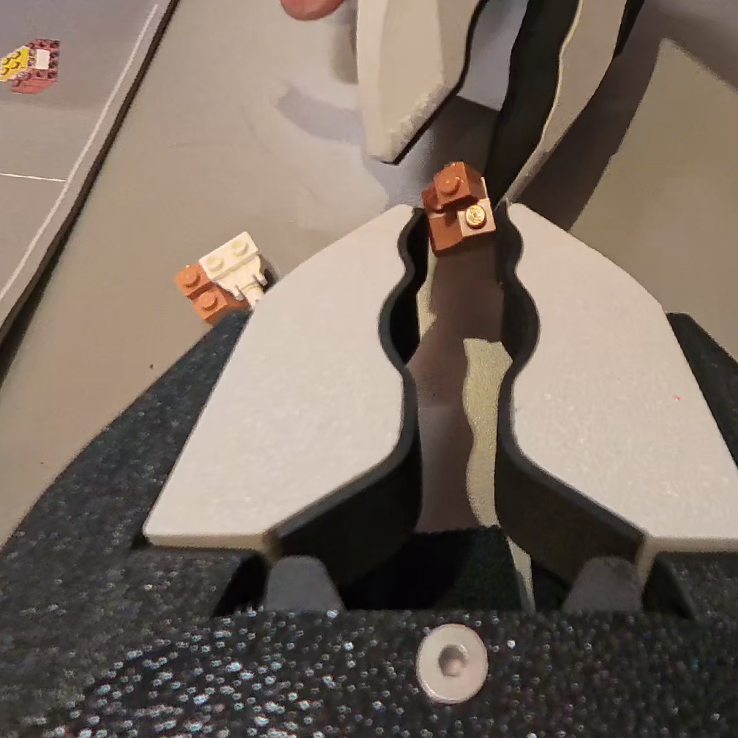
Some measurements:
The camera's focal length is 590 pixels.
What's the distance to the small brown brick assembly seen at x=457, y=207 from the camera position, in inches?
5.1in

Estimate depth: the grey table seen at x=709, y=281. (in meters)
0.161m

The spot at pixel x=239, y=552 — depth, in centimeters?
6.9cm

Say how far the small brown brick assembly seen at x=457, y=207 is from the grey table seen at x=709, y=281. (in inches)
3.5in

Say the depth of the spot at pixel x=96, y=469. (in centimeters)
7.9cm

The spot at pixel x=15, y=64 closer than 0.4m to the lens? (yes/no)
yes

